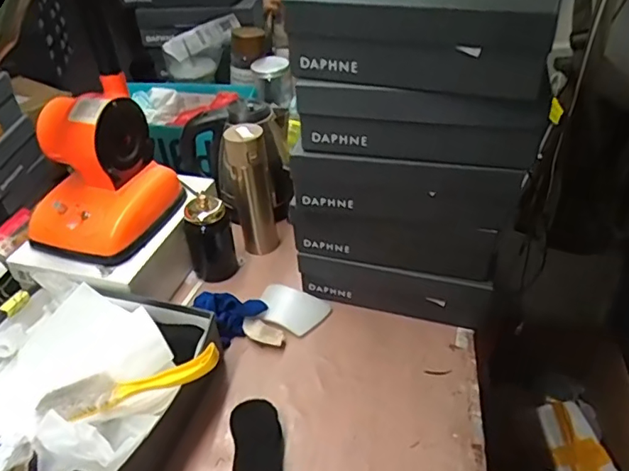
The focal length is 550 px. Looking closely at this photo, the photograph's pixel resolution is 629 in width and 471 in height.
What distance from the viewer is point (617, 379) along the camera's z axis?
3.872 ft

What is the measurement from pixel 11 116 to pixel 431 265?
2.687 feet

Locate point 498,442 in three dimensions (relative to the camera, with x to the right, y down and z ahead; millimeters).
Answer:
(376, 422, 1111)

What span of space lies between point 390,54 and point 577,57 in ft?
1.448

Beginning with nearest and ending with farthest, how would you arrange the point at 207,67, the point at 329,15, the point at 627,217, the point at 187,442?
the point at 329,15 < the point at 187,442 < the point at 627,217 < the point at 207,67

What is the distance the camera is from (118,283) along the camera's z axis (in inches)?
31.16

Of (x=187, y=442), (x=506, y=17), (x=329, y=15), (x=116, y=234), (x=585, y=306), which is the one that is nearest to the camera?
(x=506, y=17)

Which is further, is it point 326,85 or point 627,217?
point 627,217

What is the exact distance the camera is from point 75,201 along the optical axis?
0.829m

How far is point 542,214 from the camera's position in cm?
102.8

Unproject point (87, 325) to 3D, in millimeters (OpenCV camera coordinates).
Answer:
(-326, 129, 784)

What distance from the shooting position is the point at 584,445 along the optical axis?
3.512ft

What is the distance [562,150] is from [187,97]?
80.6cm

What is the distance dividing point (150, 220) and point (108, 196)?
7.4 cm

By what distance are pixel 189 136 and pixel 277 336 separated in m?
0.402

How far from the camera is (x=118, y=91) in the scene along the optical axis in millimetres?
819

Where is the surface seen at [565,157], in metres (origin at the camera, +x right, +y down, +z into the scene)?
(0.472, -0.148, 1.025)

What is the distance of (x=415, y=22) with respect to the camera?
0.572 meters

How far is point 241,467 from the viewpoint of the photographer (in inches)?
26.04

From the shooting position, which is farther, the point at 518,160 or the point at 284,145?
the point at 284,145

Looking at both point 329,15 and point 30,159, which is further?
point 30,159

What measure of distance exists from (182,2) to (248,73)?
239mm

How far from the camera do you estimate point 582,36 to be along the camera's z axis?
86.4 cm
